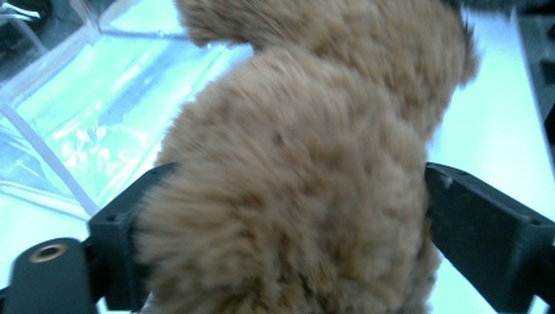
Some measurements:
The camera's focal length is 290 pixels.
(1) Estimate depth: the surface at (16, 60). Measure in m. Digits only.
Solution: 0.325
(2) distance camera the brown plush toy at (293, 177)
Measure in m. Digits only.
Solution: 0.075
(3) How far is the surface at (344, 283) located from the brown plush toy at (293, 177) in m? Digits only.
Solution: 0.032
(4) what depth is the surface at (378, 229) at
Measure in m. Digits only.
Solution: 0.080
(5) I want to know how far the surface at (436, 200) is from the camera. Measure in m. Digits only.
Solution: 0.089
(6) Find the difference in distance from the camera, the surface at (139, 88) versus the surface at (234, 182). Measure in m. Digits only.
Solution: 0.236
